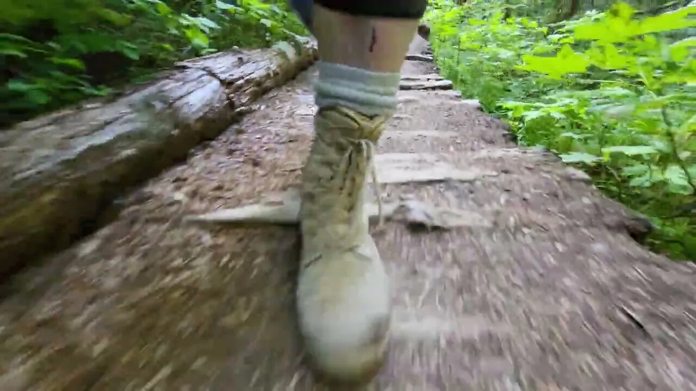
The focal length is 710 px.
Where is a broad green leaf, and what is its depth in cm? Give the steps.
Position in the image: (630, 150)
Edges: (602, 150), (657, 151)
Size in the image = sqrt((657 - 602)^2 + (151 - 150)^2) = 55 px
Actual size: about 10.3 cm
Depth = focal length * actual size / size in the image = 710 * 10.3 / 55 = 133.0 cm
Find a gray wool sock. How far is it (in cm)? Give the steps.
Position in the image: (356, 89)
Edges: (317, 81), (395, 96)
Size in the image = sqrt((395 - 317)^2 + (96 - 81)^2) = 79 px
Actual size: about 9.9 cm
Depth = focal length * actual size / size in the image = 710 * 9.9 / 79 = 89.0 cm
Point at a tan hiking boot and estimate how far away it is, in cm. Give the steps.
Position in the image: (341, 252)
Edges: (337, 108), (345, 379)
Size in the image = sqrt((345 - 337)^2 + (379 - 108)^2) = 271 px
Actual size: about 33.3 cm
Depth = focal length * actual size / size in the image = 710 * 33.3 / 271 = 87.2 cm
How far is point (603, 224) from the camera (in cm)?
113.4
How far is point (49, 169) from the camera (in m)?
0.97
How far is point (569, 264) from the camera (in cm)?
101.4
